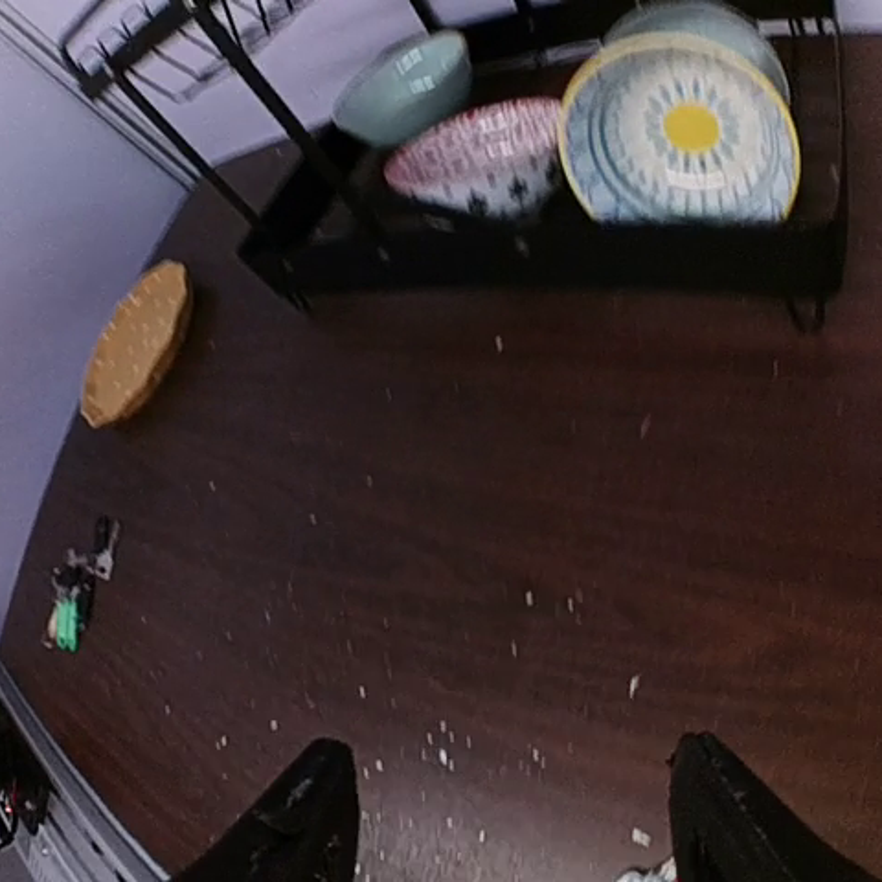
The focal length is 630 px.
tool tip to the pale plate at pixel x=675, y=133, distance please
In centimeters, please.
31.8
